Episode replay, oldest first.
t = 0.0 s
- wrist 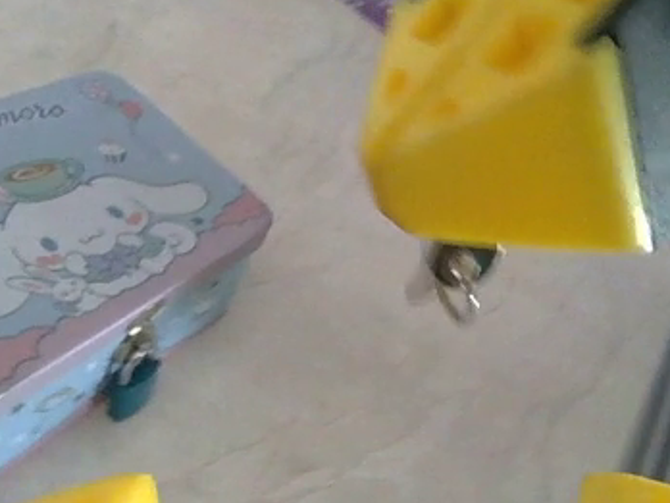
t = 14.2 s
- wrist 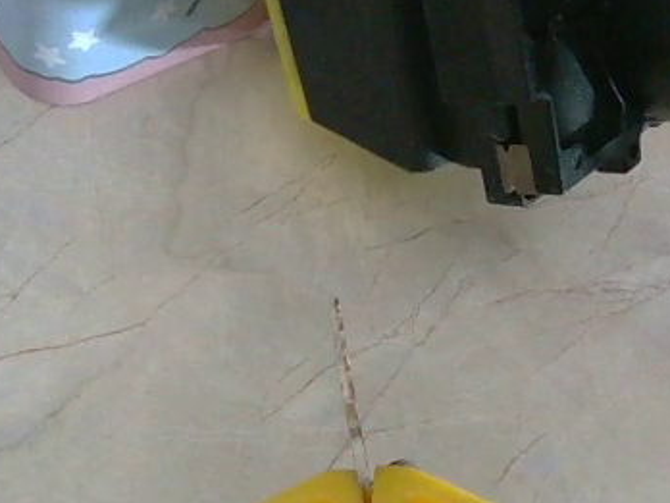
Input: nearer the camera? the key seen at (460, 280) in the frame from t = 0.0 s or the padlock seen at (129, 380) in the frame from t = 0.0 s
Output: key
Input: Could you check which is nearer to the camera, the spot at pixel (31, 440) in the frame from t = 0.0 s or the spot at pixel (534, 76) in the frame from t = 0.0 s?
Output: spot at pixel (534, 76) in the frame from t = 0.0 s
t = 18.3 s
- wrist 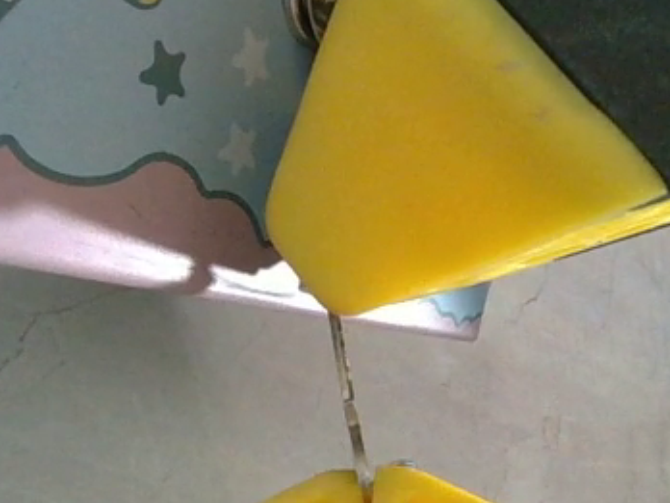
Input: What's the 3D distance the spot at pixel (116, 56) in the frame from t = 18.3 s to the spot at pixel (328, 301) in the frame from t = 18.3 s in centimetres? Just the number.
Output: 3.5
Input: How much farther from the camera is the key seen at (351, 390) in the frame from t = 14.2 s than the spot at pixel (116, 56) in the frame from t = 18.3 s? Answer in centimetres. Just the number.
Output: 8.1
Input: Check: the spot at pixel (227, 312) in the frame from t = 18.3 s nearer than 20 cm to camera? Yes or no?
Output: no
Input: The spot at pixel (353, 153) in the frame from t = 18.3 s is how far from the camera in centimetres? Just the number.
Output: 7.3
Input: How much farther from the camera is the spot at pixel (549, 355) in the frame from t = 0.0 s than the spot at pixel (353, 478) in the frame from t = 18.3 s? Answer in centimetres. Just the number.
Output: 40.2
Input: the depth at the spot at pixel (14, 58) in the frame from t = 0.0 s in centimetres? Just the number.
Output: 49.1
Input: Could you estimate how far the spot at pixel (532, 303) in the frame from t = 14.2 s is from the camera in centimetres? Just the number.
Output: 19.5
